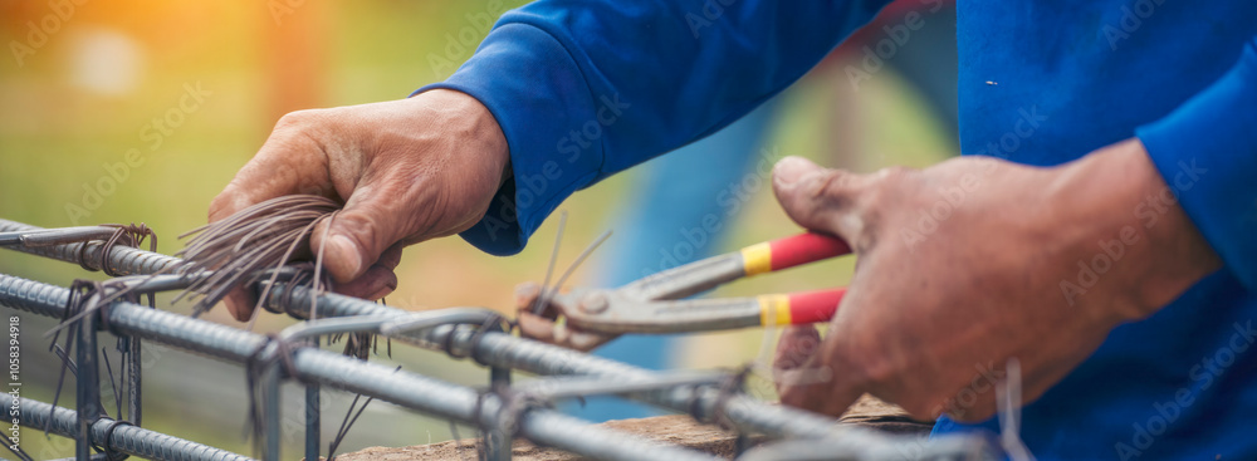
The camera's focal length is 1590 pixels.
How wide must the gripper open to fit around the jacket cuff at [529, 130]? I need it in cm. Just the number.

12.2

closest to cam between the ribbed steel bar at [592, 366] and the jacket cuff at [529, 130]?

ribbed steel bar

